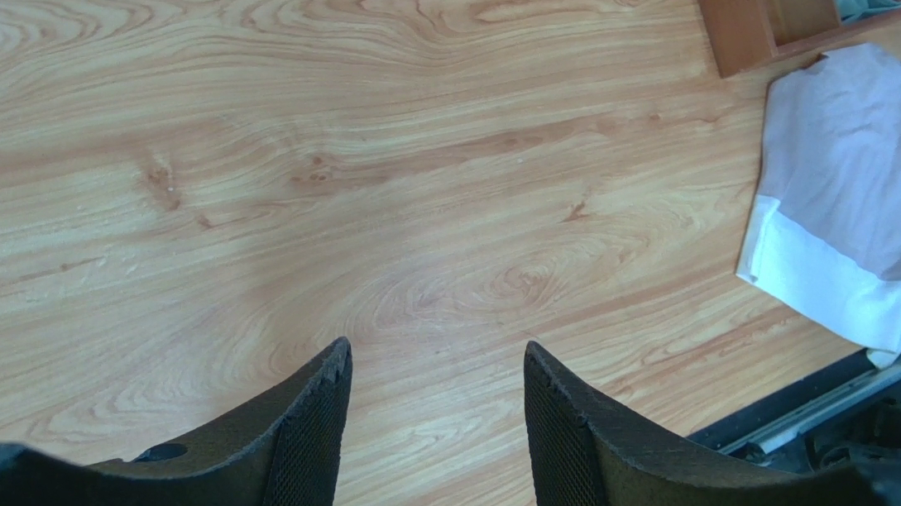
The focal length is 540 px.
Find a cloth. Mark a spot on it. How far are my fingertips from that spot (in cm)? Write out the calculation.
Where the fingertips would meet: pixel (436, 353), depth ~ 14.9 cm
Cloth: pixel (852, 239), depth ~ 51.4 cm
Forward = object depth - fingertip depth = 51.4 - 14.9 = 36.5 cm
Right of the fingertips ~ 40.0 cm
Down from the fingertips ~ -6.3 cm
Distance = sqrt(forward**2 + right**2 + down**2) = sqrt(36.5**2 + 40.0**2 + (-6.3)**2) = 54.5 cm
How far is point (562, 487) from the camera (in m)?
0.100
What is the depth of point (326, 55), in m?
0.345
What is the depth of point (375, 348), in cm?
35.4
